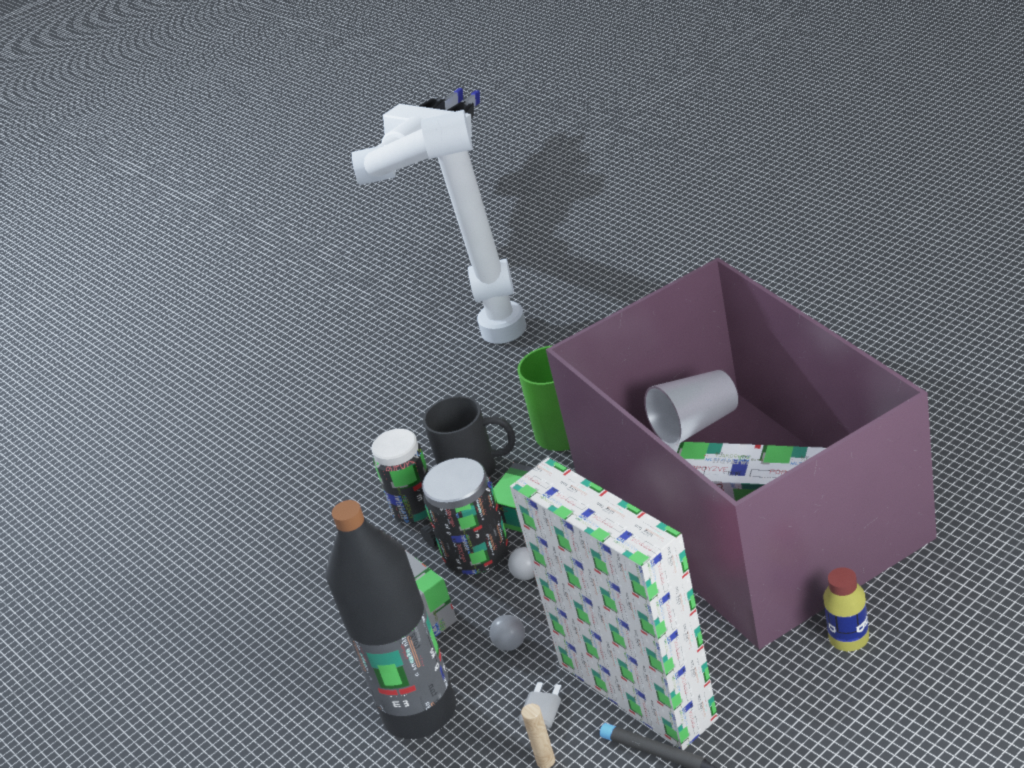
<question>distance camera the cup at x=689, y=405</question>
<answer>From the lens, the cup at x=689, y=405 is about 6.3 feet away.</answer>
<question>For this image, determine the depth of the ball at x=507, y=632.</question>
<answer>The camera sees the ball at x=507, y=632 at a depth of 6.0 feet.</answer>
<question>Say how far the cup at x=689, y=405 is from the cylinder at x=538, y=735.</question>
<answer>Straight-line distance, the cup at x=689, y=405 to the cylinder at x=538, y=735: 1.5 feet.</answer>
<question>please estimate depth for the box at x=617, y=600</question>
<answer>The camera is separated from the box at x=617, y=600 by 5.3 feet.</answer>
